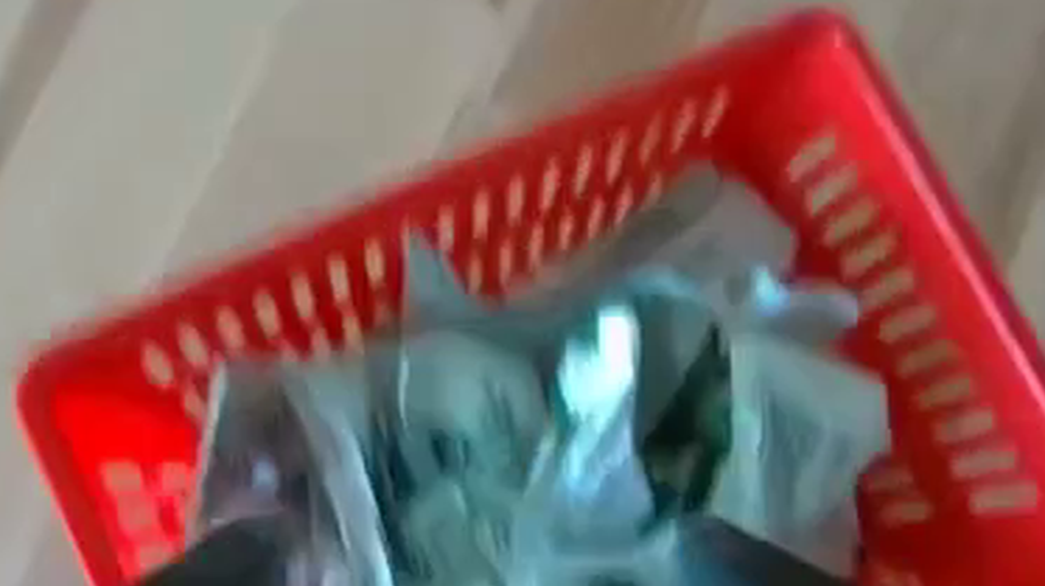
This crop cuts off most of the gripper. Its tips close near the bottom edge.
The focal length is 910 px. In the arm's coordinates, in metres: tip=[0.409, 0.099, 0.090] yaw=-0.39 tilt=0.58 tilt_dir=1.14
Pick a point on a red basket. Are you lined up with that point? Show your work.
Red basket: at (1009, 548)
Where the gripper would land: (474, 576)
Gap right in the picture ≈ 0.090 m
Gap up in the picture ≈ 0.004 m
Picture right, in the arm's axes = (cos(yaw), sin(yaw)) = (cos(-0.39), sin(-0.39)) = (0.925, -0.380)
Picture up, in the arm's axes = (-sin(yaw), cos(yaw)) = (0.380, 0.925)
Move = gap right · picture right + gap up · picture up = 0.090 · (0.925, -0.380) + 0.004 · (0.380, 0.925) = (0.085, -0.030) m
New position = tip + move = (0.409, 0.099) + (0.085, -0.030) = (0.494, 0.069) m
Distance to move = √(0.085² + (-0.030)²) = 0.090 m
Lined up (within 0.02 m)? 0.090 ≥ 0.02, so no
